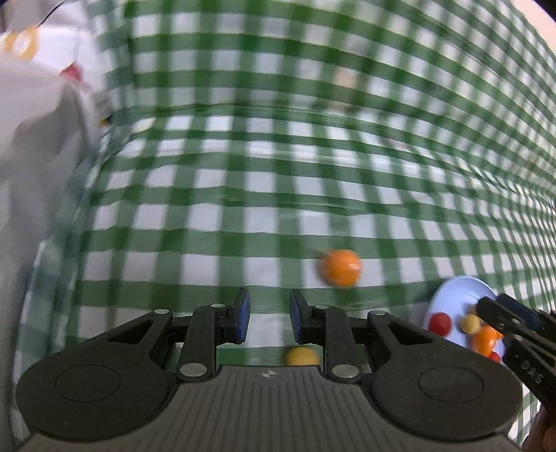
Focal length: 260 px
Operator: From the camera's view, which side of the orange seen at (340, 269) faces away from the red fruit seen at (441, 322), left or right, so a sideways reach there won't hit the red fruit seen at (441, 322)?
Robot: left
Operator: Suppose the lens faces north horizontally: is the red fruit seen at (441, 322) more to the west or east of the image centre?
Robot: east
